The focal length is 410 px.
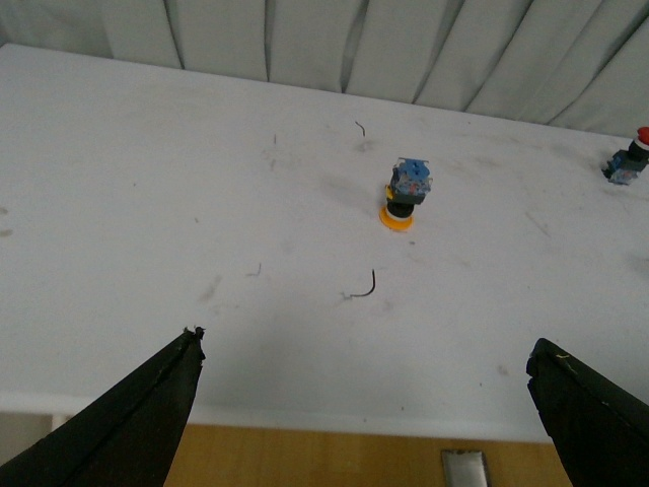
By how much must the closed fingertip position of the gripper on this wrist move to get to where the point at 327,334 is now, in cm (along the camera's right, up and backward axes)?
(-0.6, -5.3, -25.3)

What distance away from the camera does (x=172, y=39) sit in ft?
1.802

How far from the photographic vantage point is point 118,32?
541 mm

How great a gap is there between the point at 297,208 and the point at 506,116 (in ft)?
1.320

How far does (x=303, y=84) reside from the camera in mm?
608

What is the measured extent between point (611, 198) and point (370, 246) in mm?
378

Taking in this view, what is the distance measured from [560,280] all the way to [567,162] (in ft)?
0.794

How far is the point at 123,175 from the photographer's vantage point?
1.455ft

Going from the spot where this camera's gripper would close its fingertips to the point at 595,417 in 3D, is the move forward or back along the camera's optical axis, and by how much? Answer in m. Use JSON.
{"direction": "back", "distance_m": 0.024}

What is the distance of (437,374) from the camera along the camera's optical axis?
34.5 cm

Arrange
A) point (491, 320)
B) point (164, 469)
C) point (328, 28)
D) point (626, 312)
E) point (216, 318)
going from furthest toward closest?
point (328, 28), point (626, 312), point (491, 320), point (216, 318), point (164, 469)

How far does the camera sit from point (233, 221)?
1.385 feet

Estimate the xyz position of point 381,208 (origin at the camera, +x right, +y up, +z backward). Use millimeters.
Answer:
(66, 47, -463)

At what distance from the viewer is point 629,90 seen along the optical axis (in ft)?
1.929

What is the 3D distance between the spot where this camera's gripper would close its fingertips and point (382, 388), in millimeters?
250

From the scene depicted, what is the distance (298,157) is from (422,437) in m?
0.342

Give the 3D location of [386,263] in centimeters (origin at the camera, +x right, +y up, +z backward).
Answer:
(6.4, -1.4, -41.7)

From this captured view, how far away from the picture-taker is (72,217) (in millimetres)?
395

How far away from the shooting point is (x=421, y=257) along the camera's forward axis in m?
0.430

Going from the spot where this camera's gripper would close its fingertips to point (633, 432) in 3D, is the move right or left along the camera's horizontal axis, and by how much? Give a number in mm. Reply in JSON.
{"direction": "right", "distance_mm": 44}

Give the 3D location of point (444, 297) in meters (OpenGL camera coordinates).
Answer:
(0.119, -0.048, -0.400)

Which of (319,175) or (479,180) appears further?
(479,180)

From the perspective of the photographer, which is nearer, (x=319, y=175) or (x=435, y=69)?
(x=319, y=175)

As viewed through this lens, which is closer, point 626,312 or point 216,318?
point 216,318

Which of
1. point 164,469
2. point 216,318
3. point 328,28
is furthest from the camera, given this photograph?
point 328,28

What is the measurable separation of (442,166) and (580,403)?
1.607 feet

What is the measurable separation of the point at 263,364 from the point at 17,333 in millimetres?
193
